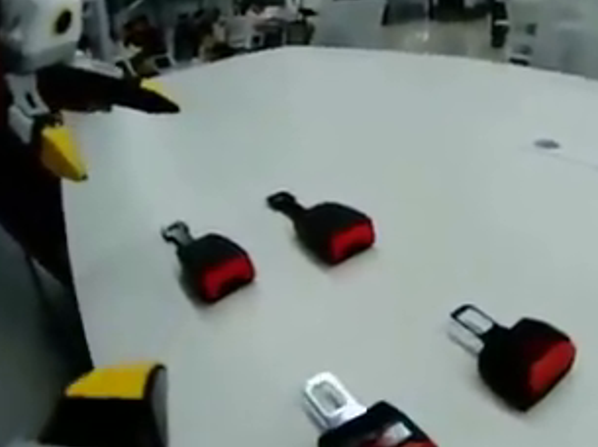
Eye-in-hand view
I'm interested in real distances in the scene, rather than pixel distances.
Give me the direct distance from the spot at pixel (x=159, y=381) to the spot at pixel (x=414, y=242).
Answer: 29.3 cm
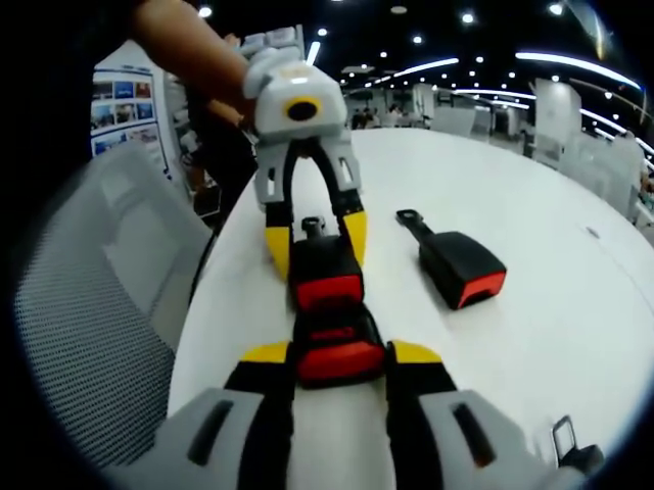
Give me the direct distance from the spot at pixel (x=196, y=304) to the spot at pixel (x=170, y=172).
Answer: 215.1 cm
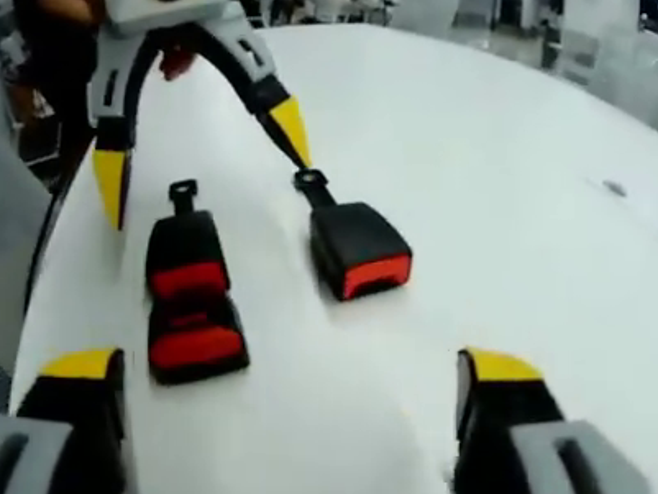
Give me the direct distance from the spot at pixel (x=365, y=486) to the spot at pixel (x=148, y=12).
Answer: 26.5 cm
